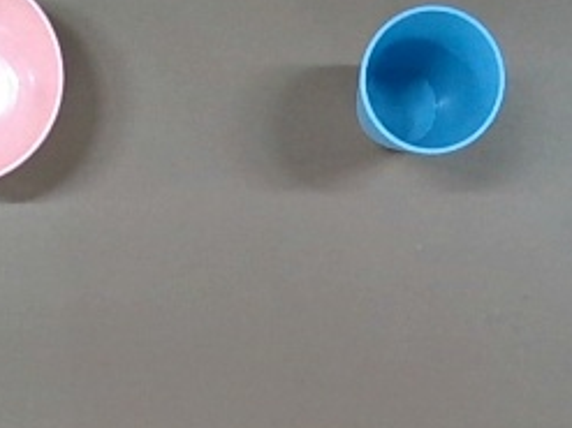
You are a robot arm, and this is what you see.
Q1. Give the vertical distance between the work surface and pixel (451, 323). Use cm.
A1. 0.0cm

